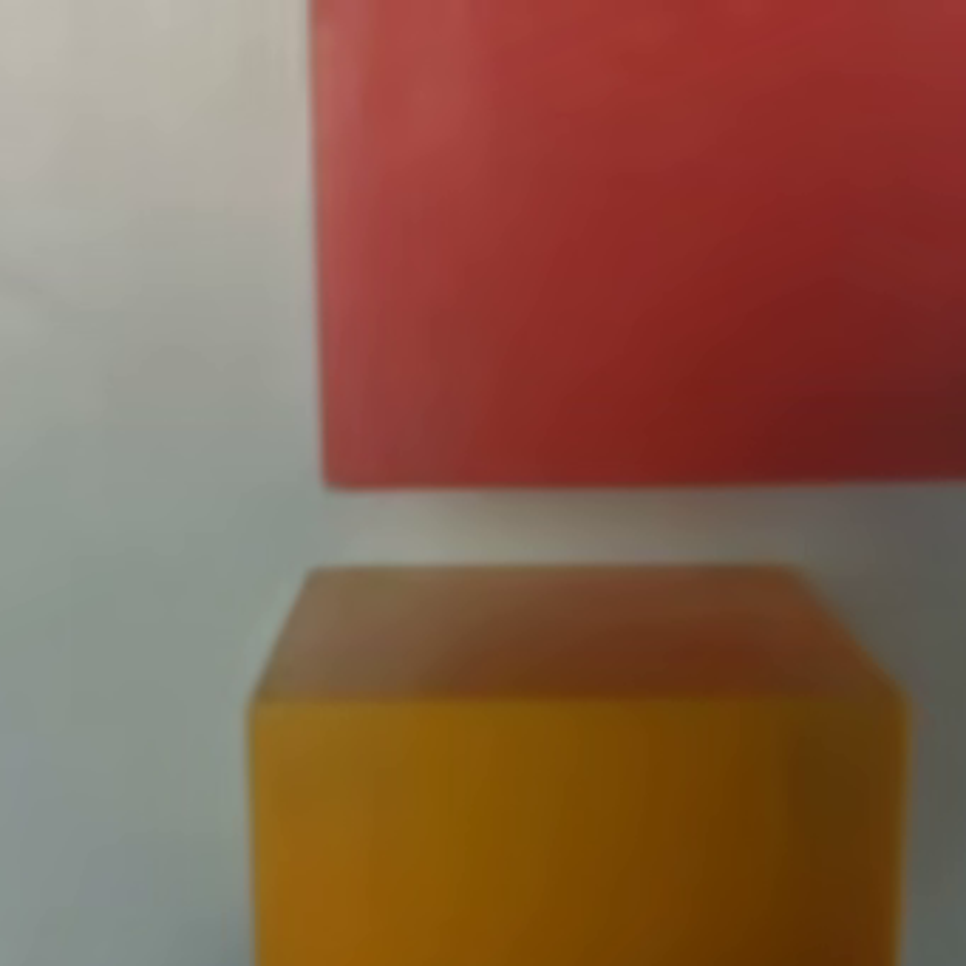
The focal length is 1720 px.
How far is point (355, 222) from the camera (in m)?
0.12
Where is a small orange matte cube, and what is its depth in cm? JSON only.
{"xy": [573, 939], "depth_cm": 10.4}
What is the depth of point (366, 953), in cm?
10.4
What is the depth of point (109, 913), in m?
0.14
